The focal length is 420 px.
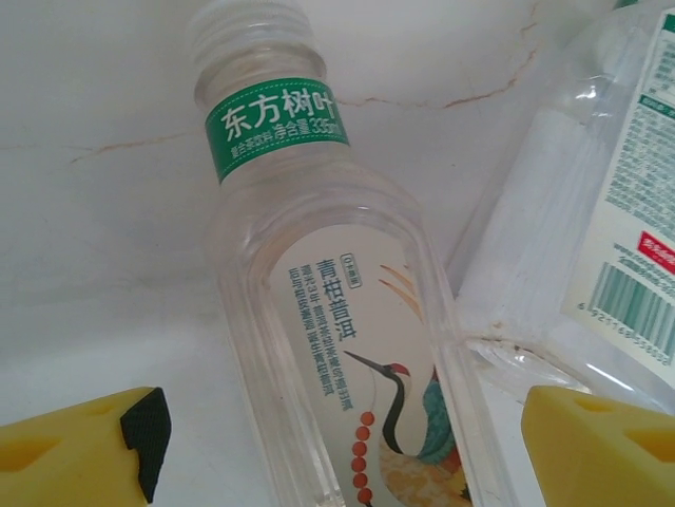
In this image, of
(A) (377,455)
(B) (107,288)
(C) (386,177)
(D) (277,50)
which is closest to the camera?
(A) (377,455)

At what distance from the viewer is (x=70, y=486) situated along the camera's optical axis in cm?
6.3

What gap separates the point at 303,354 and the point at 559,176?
0.151 m

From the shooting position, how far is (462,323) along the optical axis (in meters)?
0.160

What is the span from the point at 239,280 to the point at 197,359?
2.33 inches

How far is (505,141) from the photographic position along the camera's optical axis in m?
0.178

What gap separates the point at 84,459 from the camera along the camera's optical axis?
6.6 cm

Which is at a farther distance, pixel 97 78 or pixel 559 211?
pixel 559 211

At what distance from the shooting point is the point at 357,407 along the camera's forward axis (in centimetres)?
8.8

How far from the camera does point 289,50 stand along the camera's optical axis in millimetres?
114

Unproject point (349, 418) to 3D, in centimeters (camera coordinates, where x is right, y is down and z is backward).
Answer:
(0.2, 3.5, -8.7)

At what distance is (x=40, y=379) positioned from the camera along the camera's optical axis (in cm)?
12.6

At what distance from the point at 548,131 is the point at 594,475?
6.16 inches

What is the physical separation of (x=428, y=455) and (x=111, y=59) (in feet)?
0.532

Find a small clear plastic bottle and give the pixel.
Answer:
(316, 317)

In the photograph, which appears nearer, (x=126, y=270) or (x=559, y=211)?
(x=126, y=270)

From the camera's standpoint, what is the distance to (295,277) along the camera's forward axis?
0.297 feet

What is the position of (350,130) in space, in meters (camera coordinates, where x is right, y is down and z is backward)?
(0.005, -0.048, -0.163)
